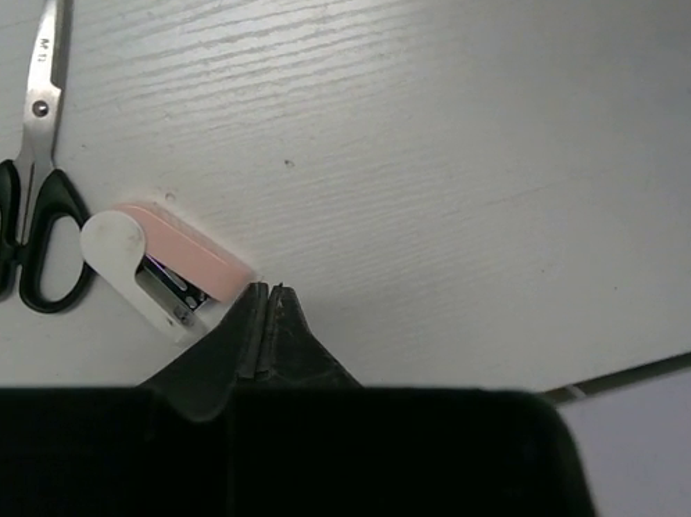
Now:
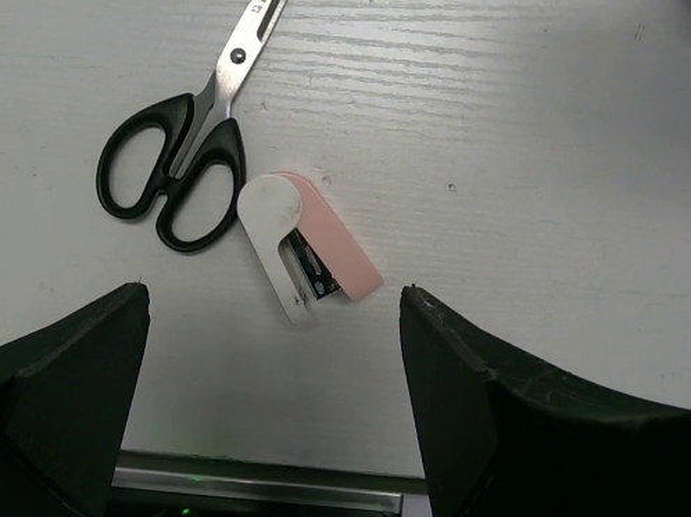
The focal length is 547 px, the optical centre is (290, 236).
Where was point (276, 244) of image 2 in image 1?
[132, 276]
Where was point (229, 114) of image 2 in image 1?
[53, 166]
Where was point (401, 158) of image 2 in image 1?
[232, 152]
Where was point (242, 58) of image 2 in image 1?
[45, 110]
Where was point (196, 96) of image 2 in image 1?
[15, 160]
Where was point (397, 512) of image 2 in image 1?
hidden
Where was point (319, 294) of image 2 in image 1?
[192, 308]
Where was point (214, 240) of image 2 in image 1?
[83, 289]
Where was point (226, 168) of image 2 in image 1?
[70, 218]
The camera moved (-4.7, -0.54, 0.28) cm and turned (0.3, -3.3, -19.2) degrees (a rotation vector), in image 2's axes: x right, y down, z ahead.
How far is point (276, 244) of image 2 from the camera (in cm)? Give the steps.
In image 1: (132, 276)
Lens distortion: small
With the camera's turn undone = (132, 276) rotated by (-0.3, 3.3, 19.2) degrees = (160, 230)
Parallax in x = 160 - 276 = -116 px
Pixels from centre = 160 - 290 = -130 px
Depth = (focal length * move right - pixels from centre * move ahead) / parallax = (547 * (-4.7) - (-130) * 0.28) / (-116) = (-2570.9 - (-36.4)) / (-116) = -2534.5 / (-116) = 21.8 cm
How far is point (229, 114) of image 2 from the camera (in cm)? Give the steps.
In image 1: (53, 166)
Lens distortion: small
With the camera's turn undone = (53, 166) rotated by (-0.3, 3.3, 19.2) degrees = (124, 103)
Parallax in x = 124 - 229 = -105 px
Pixels from centre = 124 - 290 = -166 px
Depth = (focal length * move right - pixels from centre * move ahead) / parallax = (547 * (-4.7) - (-166) * 0.28) / (-105) = (-2570.9 - (-46.48)) / (-105) = -2524.42 / (-105) = 24.0 cm
